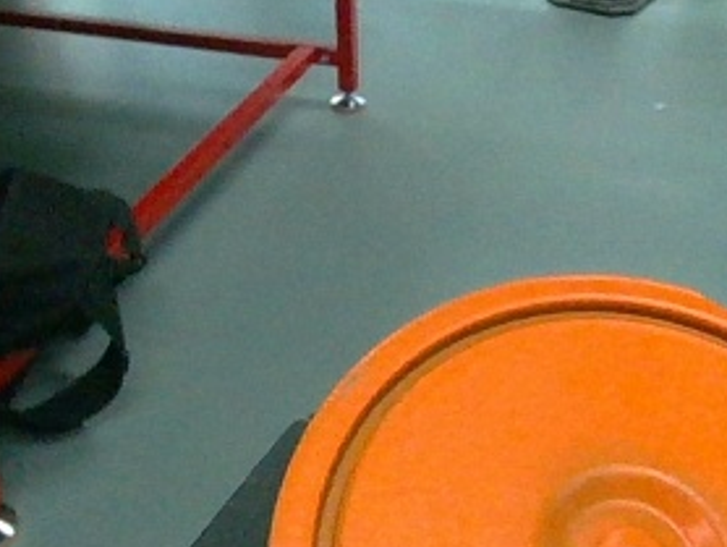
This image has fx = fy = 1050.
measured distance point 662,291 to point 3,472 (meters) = 1.611
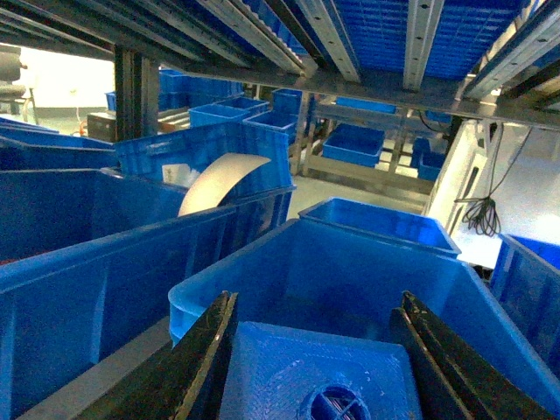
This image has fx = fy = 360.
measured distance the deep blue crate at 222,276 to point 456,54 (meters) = 0.638
